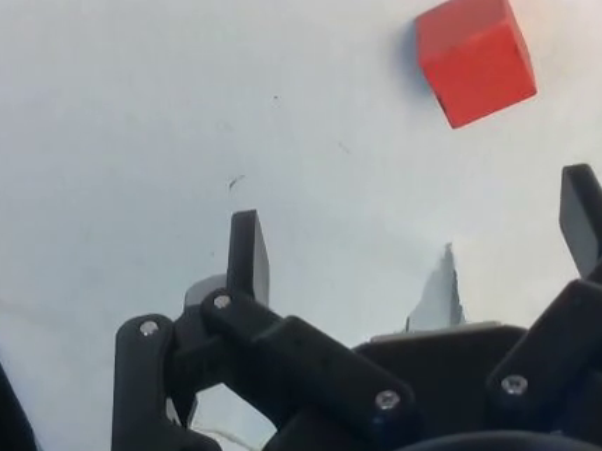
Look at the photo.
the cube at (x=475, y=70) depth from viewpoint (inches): 18
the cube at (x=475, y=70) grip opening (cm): 5
